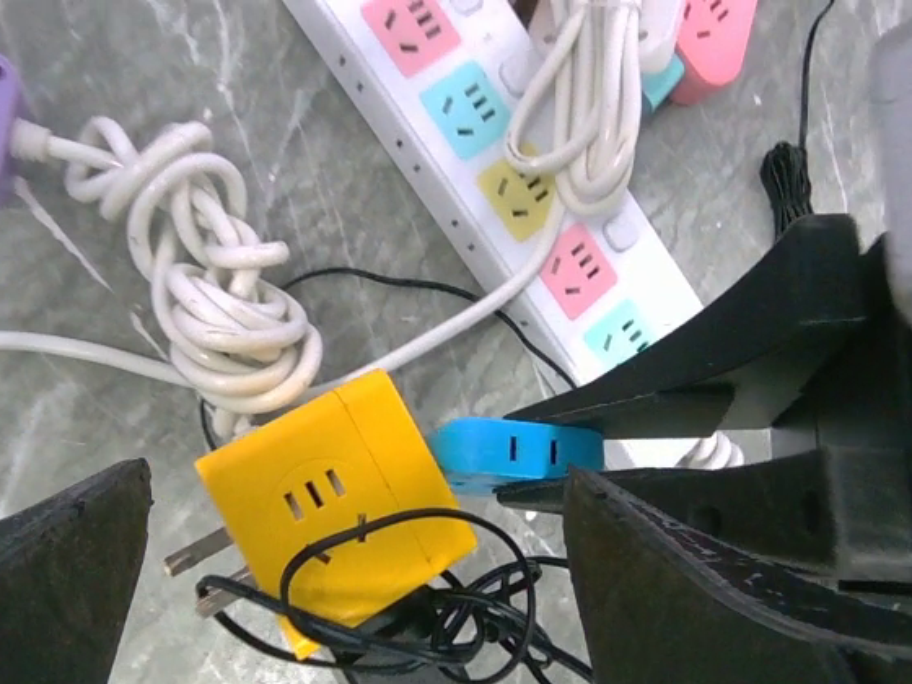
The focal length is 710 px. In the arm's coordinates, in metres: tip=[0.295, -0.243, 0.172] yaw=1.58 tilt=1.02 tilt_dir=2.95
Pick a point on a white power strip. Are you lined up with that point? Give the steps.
White power strip: at (430, 61)
Where the gripper would land if lowered straight down: (313, 475)
Offset right in the picture: about 0.063 m
Offset up in the picture: about 0.174 m
Picture right, in the arm's axes = (cos(yaw), sin(yaw)) = (cos(1.58), sin(1.58)) = (-0.009, 1.000)
Picture up, in the arm's axes = (-sin(yaw), cos(yaw)) = (-1.000, -0.009)
Move = offset right * picture right + offset up * picture up = 0.063 * (-0.009, 1.000) + 0.174 * (-1.000, -0.009) = (-0.175, 0.061) m
Goal = tip + move = (0.295, -0.243) + (-0.175, 0.061) = (0.120, -0.182) m
Distance to move = sqrt((-0.175)^2 + 0.061^2) = 0.185 m
Lined up (within 0.02 m)? 0.185 >= 0.02, so no
